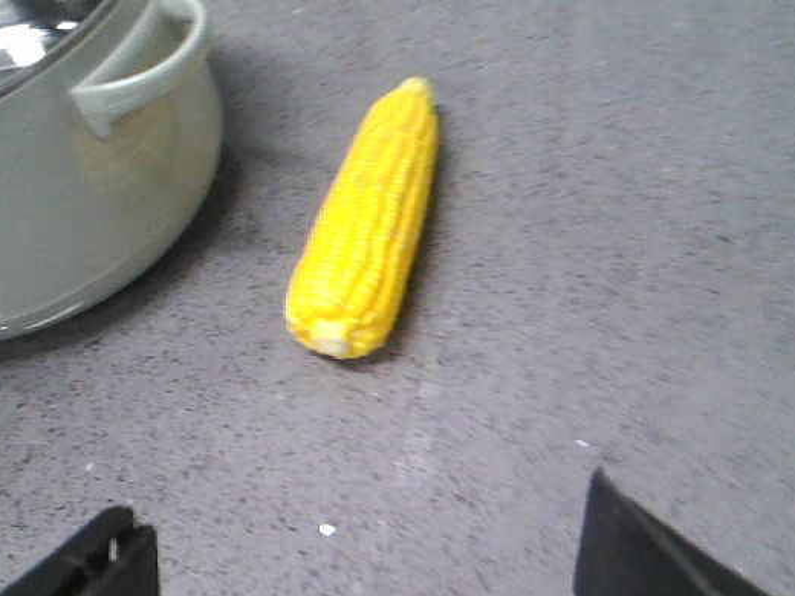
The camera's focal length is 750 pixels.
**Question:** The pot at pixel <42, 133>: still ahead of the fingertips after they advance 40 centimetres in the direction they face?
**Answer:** no

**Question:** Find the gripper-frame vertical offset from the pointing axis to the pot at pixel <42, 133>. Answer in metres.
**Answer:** up 0.046 metres

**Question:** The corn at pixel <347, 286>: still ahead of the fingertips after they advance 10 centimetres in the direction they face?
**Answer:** yes

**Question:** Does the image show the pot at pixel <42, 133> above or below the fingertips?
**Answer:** above

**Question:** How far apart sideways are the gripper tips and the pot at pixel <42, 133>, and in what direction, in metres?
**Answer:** left 0.125 metres

